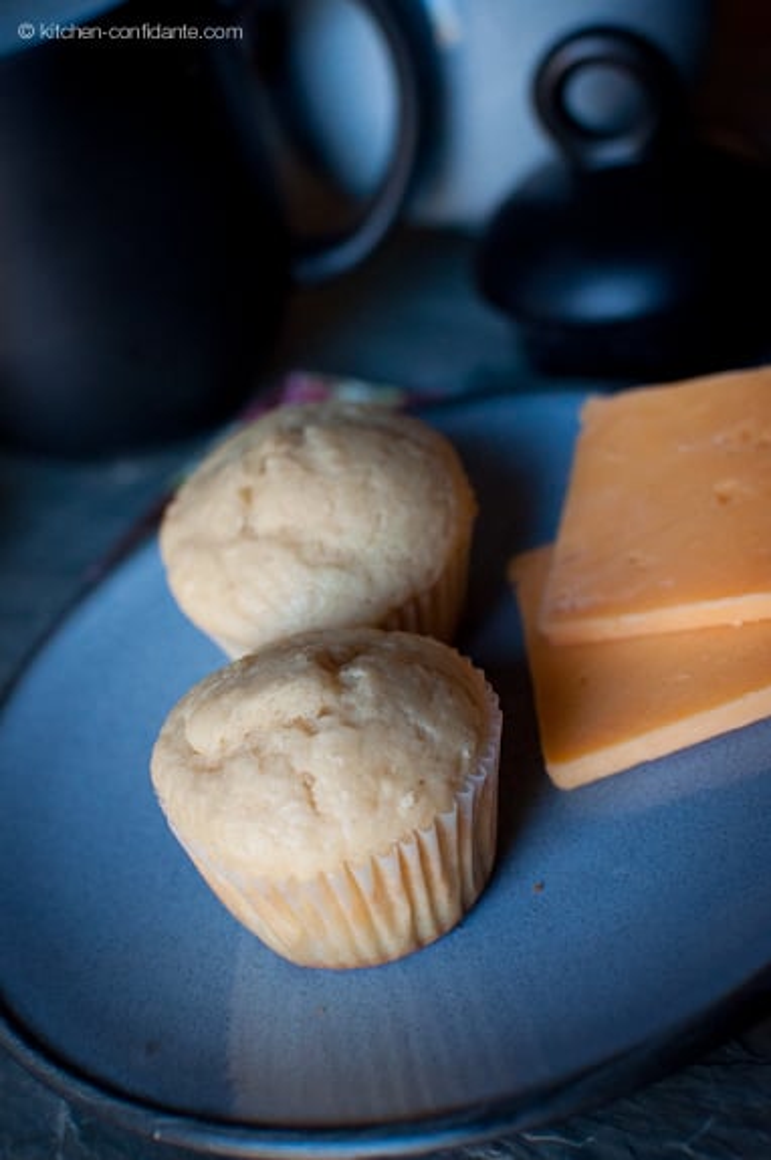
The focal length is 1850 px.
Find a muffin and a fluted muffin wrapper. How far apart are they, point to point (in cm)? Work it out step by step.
Muffin: pixel (338, 789), depth ~ 34.1 cm
Fluted muffin wrapper: pixel (376, 884), depth ~ 34.7 cm
Difference across the image ~ 2.0 cm
Depth difference = 34.7 - 34.1 = 0.6 cm
Straight-line distance = sqrt(difference across the image**2 + depth difference**2) = sqrt(2.0**2 + 0.6**2) = 2.1 cm
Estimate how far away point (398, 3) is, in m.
0.51
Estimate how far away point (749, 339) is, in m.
0.49
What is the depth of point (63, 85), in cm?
46.2
